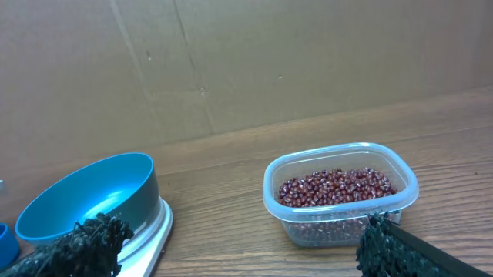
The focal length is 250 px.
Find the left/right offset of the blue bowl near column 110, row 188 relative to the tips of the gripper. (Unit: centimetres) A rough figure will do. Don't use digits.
Left twenty-two centimetres.
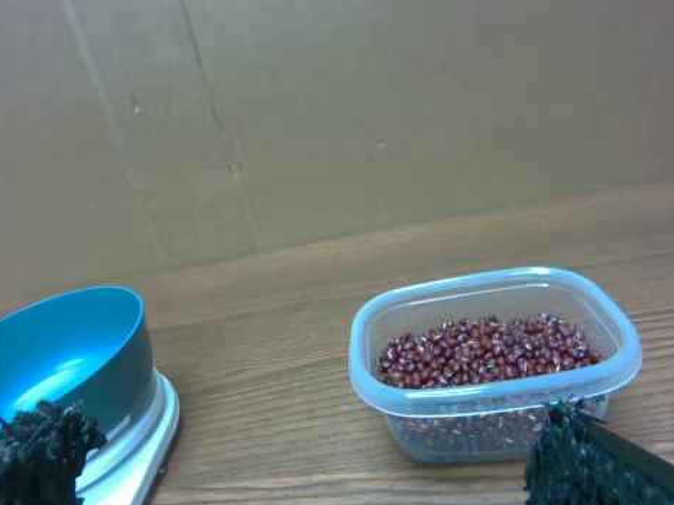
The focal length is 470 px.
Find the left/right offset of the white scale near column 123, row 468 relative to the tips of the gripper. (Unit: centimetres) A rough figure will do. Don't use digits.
Left thirteen centimetres.
